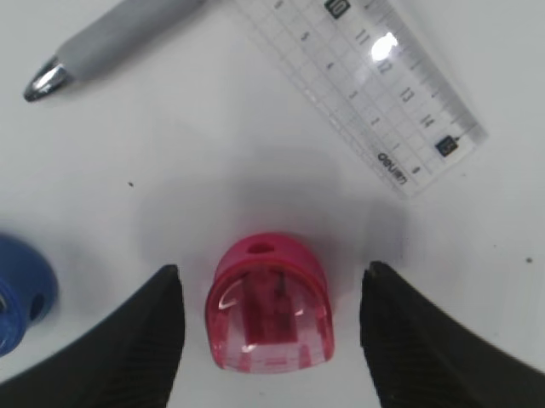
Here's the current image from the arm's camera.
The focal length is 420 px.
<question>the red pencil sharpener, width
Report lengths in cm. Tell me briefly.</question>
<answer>Around 3.5 cm, I'd say.</answer>
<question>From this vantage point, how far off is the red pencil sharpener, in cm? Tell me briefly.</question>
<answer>Around 12.0 cm.</answer>
